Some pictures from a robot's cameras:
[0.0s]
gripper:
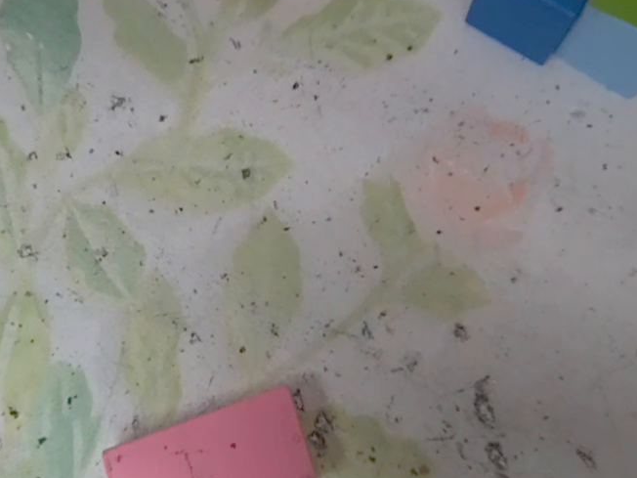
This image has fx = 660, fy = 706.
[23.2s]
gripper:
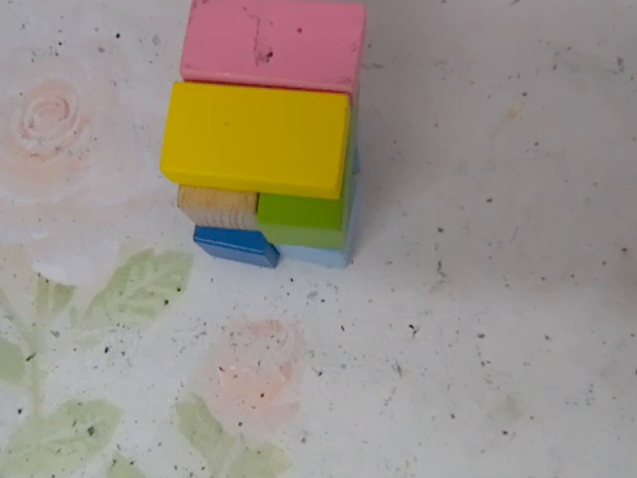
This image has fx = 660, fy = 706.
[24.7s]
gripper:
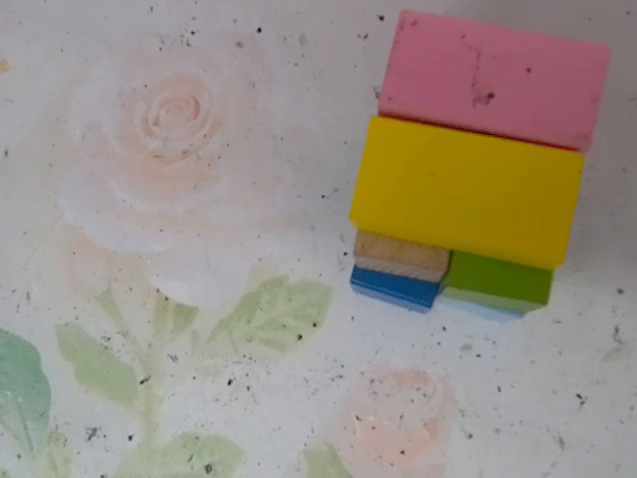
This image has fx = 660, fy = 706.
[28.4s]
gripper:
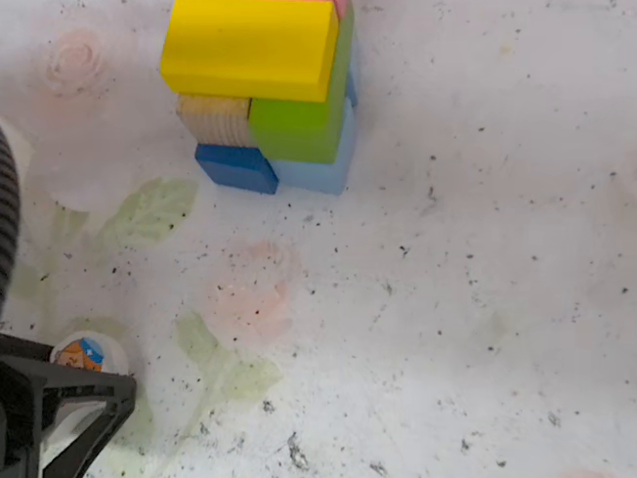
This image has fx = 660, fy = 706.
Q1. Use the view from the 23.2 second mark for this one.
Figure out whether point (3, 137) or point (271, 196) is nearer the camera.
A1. Point (271, 196).

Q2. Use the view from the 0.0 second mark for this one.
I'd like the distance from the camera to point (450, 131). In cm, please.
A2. Around 22.7 cm.

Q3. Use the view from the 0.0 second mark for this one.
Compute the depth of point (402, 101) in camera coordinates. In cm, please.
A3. Around 22.9 cm.

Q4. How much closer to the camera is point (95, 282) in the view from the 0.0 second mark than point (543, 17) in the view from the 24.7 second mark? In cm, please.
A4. 5.8 cm.

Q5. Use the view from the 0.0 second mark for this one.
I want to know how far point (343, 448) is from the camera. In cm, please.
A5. Around 20.6 cm.

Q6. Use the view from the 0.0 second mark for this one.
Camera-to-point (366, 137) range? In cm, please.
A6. Around 22.7 cm.

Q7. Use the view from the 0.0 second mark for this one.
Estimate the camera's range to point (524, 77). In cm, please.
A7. Around 23.1 cm.

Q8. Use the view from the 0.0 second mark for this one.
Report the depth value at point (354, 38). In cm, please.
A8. Around 23.4 cm.

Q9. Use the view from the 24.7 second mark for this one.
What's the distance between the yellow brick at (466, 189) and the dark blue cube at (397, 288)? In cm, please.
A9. Around 5.3 cm.

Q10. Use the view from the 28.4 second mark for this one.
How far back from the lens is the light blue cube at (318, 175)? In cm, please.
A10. Around 28.0 cm.

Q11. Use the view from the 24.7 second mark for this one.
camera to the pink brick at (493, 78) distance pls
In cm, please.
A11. Around 19.4 cm.

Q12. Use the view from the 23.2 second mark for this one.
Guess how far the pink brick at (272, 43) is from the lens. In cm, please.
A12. Around 22.2 cm.

